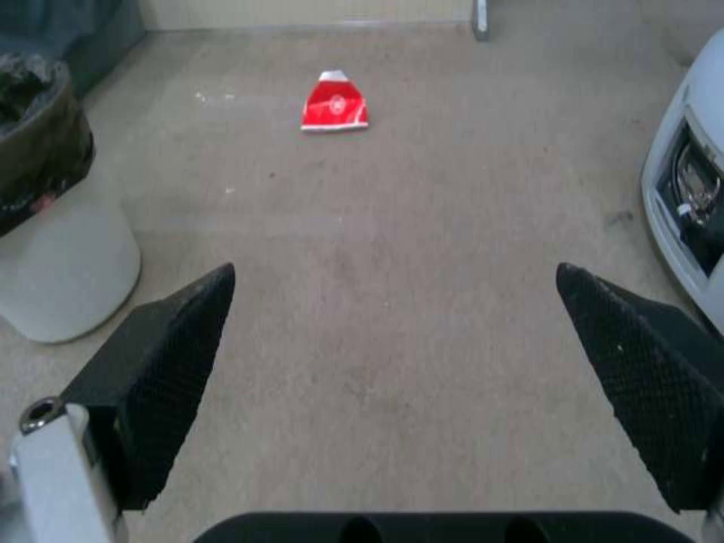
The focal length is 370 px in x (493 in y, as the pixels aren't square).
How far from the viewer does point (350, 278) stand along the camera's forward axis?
614 mm

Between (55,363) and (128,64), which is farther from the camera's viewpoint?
(128,64)

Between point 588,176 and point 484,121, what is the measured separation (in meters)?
0.250

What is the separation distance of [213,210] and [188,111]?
401 millimetres

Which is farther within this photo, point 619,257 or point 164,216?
point 164,216

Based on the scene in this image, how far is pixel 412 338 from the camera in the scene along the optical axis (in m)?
0.539

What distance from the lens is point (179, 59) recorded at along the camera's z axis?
1.239m

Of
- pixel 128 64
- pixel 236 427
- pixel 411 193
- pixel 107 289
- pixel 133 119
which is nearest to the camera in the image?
pixel 236 427

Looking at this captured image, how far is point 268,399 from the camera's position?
0.497m

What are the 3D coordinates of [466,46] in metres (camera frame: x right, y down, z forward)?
(0.315, -0.524, 1.133)

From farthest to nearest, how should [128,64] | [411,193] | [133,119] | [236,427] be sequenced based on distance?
1. [128,64]
2. [133,119]
3. [411,193]
4. [236,427]

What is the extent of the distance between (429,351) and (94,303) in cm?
53.8

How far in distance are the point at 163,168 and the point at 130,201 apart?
0.100m

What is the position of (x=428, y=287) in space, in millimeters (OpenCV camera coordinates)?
(102, 19, 590)

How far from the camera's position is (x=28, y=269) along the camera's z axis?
0.504 m

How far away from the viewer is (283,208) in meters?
0.734

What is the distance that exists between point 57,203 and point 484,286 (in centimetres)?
62.8

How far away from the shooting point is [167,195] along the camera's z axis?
785 mm

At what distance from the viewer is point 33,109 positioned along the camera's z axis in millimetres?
457

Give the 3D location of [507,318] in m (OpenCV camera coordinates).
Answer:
(0.212, 0.053, 0.548)

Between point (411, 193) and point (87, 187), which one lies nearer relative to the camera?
point (87, 187)

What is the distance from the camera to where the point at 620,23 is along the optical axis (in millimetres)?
1169

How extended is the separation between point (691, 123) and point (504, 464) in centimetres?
46.9
